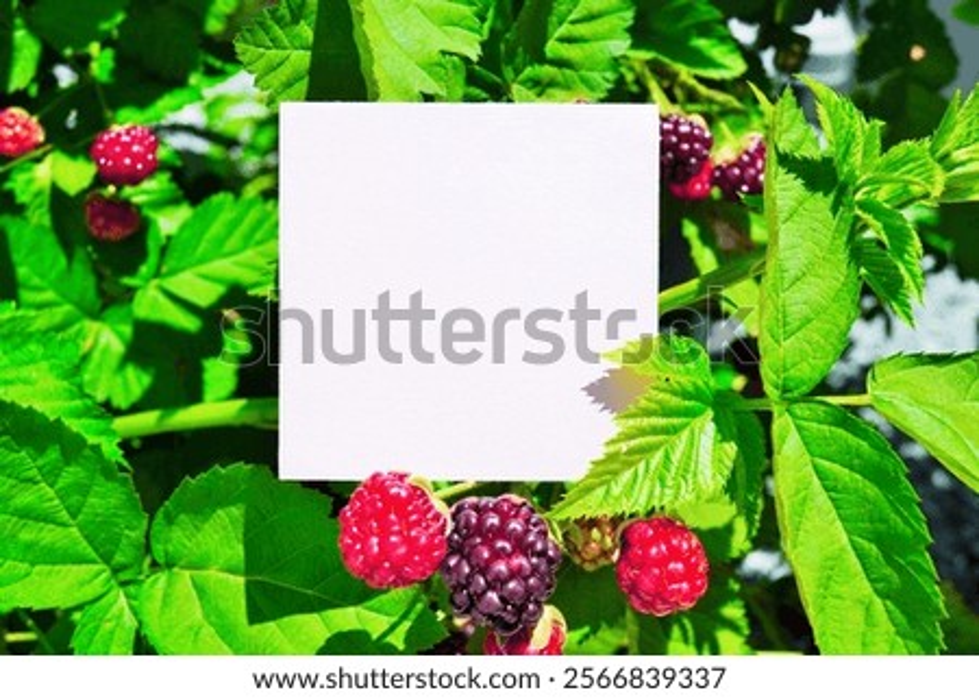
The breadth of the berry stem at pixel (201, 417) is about 0.2 inches.
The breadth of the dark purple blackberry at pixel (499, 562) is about 0.8 inches.
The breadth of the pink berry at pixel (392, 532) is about 0.7 inches.
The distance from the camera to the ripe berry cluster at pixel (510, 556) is 13.6 inches.
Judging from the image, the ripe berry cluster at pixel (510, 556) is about 2.5 inches long.
